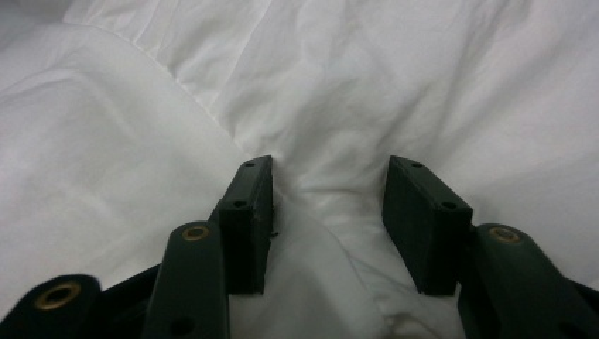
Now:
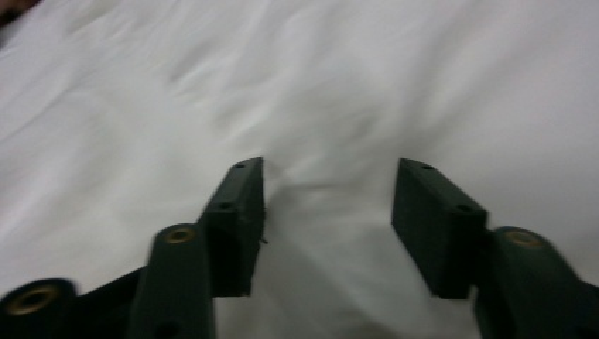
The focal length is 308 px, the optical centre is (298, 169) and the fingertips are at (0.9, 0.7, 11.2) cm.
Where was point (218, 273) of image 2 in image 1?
[231, 270]
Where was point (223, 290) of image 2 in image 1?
[236, 287]
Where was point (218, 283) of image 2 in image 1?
[231, 280]
